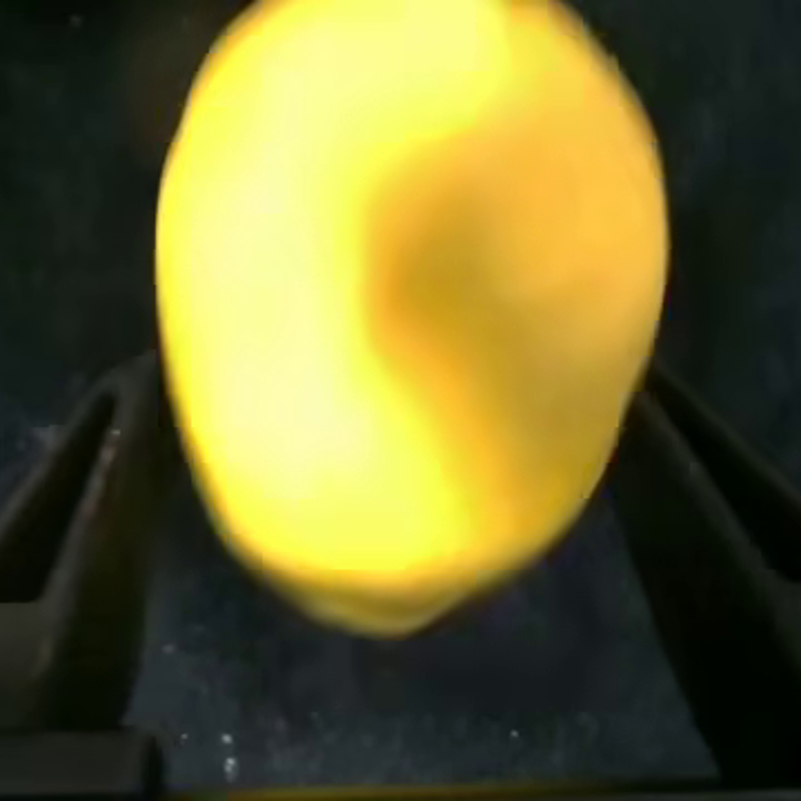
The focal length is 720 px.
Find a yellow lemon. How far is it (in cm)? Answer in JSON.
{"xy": [410, 221], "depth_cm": 6.6}
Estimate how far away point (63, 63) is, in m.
0.111
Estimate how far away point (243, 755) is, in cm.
14.0
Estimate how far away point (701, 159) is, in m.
0.132
